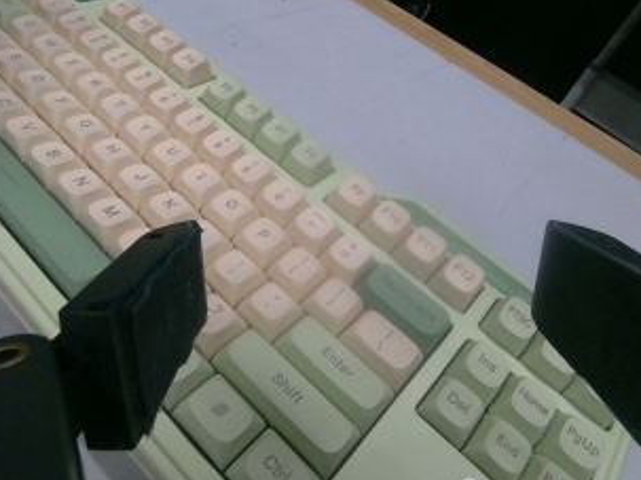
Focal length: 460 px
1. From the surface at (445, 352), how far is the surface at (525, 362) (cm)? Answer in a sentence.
The Euclidean distance from the surface at (445, 352) to the surface at (525, 362) measures 3.3 centimeters.
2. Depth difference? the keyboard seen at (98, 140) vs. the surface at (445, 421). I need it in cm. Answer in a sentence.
In this image, the keyboard seen at (98, 140) is behind the surface at (445, 421) by roughly 4.5 centimeters.
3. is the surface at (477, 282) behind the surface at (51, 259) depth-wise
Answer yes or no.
Yes
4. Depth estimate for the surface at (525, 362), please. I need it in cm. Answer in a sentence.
Along the camera's viewing axis, the surface at (525, 362) is 17.4 centimeters out.
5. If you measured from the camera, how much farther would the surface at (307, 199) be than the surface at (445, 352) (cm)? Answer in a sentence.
From the camera, the surface at (307, 199) is more distant than the surface at (445, 352) by 3.3 centimeters.
